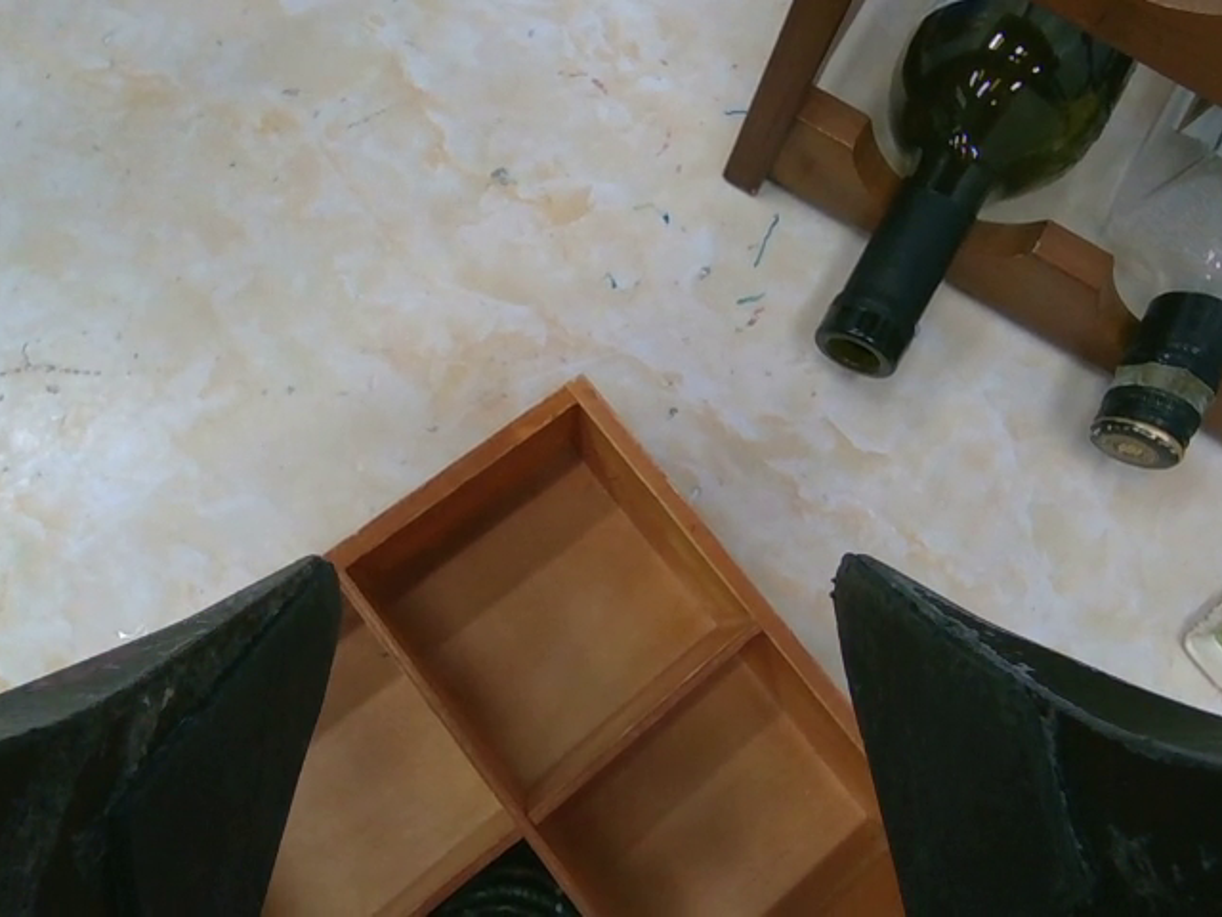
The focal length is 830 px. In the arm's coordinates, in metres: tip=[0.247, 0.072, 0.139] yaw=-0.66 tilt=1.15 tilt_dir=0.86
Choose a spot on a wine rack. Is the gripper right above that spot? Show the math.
Wine rack: pixel (1213, 42)
Where the gripper would land: (548, 631)
Offset right in the picture ≈ 0.144 m
Offset up in the picture ≈ 0.127 m
Picture right, in the arm's axes = (cos(yaw), sin(yaw)) = (cos(-0.66), sin(-0.66)) = (0.790, -0.613)
Picture up, in the arm's axes = (-sin(yaw), cos(yaw)) = (0.613, 0.790)
Move = offset right × picture right + offset up × picture up = 0.144 × (0.790, -0.613) + 0.127 × (0.613, 0.790) = (0.192, 0.012) m
Target = tip + move = (0.247, 0.072) + (0.192, 0.012) = (0.439, 0.084) m
Length of the move = √(0.192² + 0.012²) = 0.192 m
Lined up (within 0.02 m)? 0.192 ≥ 0.02, so no
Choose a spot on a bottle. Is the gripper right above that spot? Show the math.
Bottle: pixel (1005, 86)
Where the gripper would land: (548, 631)
Offset right in the picture ≈ 0.141 m
Offset up in the picture ≈ 0.173 m
Picture right, in the arm's axes = (cos(yaw), sin(yaw)) = (cos(-0.66), sin(-0.66)) = (0.790, -0.613)
Picture up, in the arm's axes = (-sin(yaw), cos(yaw)) = (0.613, 0.790)
Move = offset right × picture right + offset up × picture up = 0.141 × (0.790, -0.613) + 0.173 × (0.613, 0.790) = (0.217, 0.050) m
Target = tip + move = (0.247, 0.072) + (0.217, 0.050) = (0.464, 0.122) m
Length of the move = √(0.217² + 0.050²) = 0.223 m
Lined up (within 0.02 m)? 0.223 ≥ 0.02, so no
